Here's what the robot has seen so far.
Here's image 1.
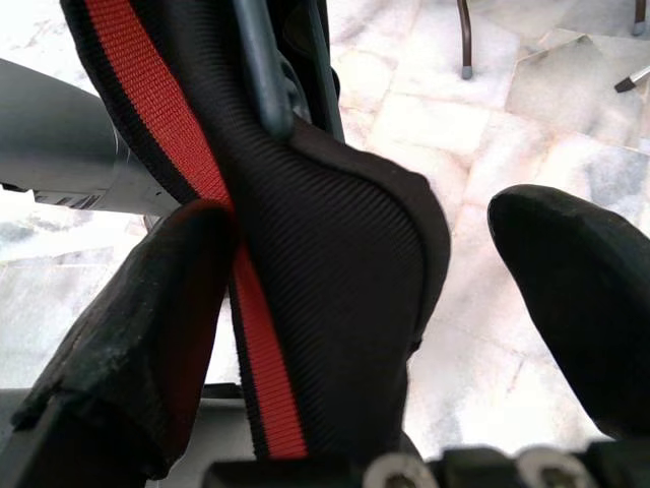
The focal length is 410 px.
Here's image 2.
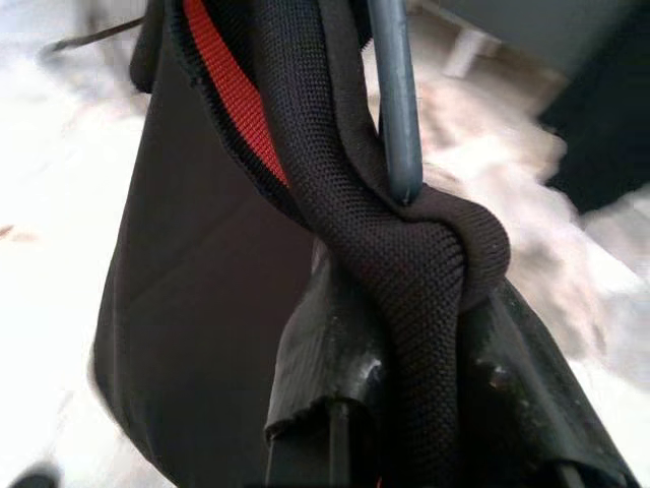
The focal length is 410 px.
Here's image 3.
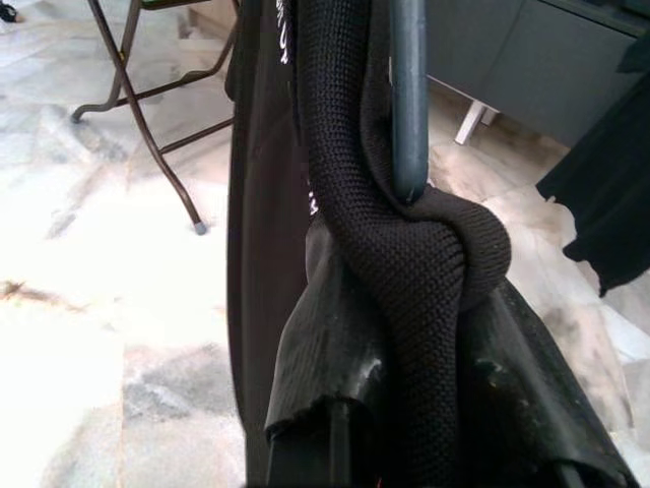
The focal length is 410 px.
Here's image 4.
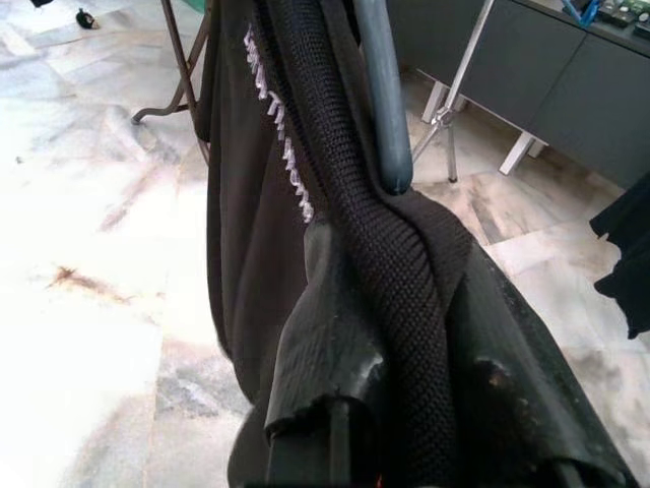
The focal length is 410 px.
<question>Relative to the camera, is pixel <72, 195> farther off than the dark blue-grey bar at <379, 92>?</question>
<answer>yes</answer>
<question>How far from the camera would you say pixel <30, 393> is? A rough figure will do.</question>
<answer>approximately 0.73 m</answer>
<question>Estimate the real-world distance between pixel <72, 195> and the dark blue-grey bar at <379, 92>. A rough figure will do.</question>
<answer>approximately 1.19 m</answer>
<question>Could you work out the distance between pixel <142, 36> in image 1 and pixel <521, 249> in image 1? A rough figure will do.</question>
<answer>approximately 0.09 m</answer>
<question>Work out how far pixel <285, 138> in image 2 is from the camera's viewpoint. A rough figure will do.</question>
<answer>approximately 0.07 m</answer>
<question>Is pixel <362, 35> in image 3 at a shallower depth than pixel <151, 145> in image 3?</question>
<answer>yes</answer>
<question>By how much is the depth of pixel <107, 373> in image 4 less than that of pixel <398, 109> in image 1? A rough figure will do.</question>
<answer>0.21 m</answer>
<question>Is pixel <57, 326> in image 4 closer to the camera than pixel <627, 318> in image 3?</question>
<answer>yes</answer>
